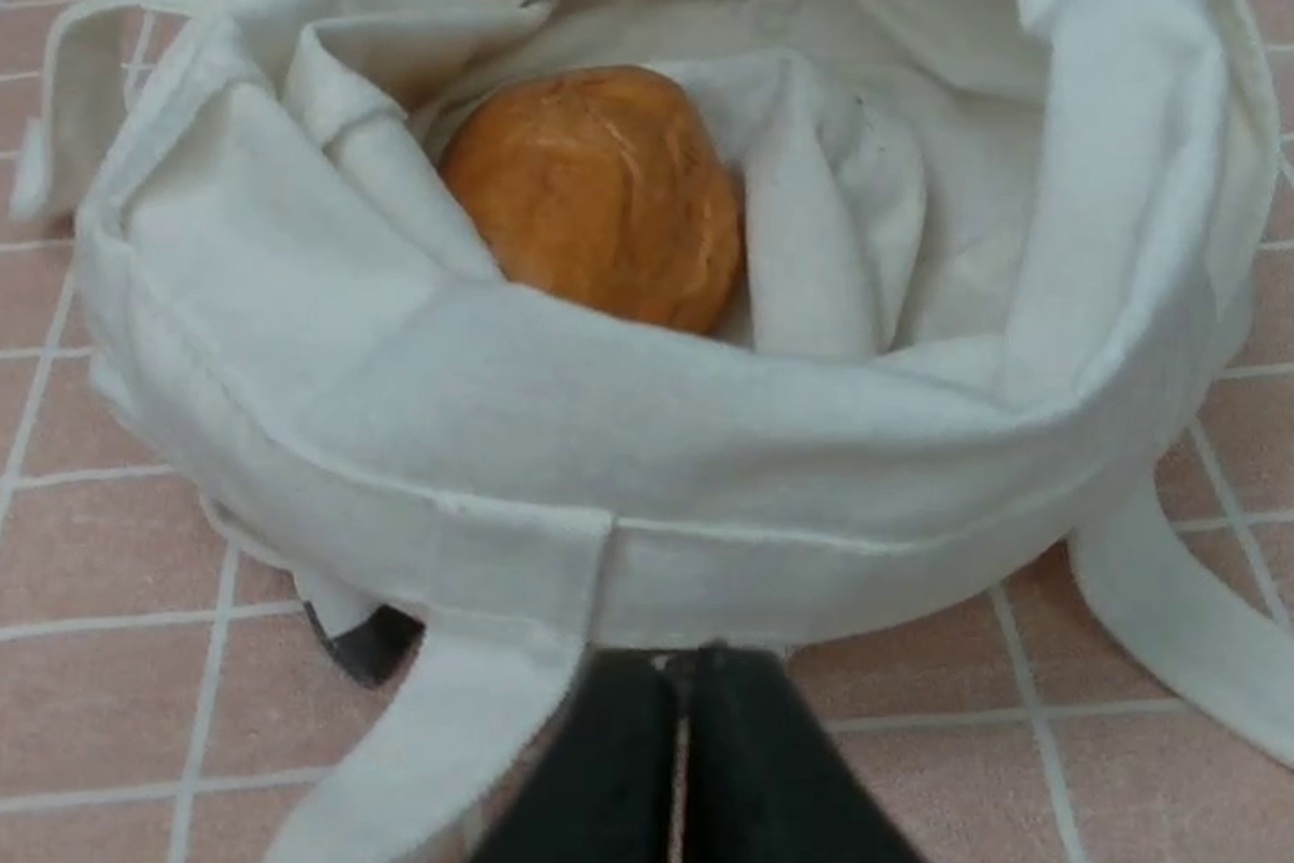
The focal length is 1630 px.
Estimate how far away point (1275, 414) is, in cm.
33.0
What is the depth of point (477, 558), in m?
0.221
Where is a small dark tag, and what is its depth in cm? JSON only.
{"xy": [367, 638], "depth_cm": 28.5}
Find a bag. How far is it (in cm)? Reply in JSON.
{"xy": [425, 417], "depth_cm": 21.7}
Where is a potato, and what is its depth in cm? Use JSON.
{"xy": [596, 192], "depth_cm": 29.4}
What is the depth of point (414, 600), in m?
0.230
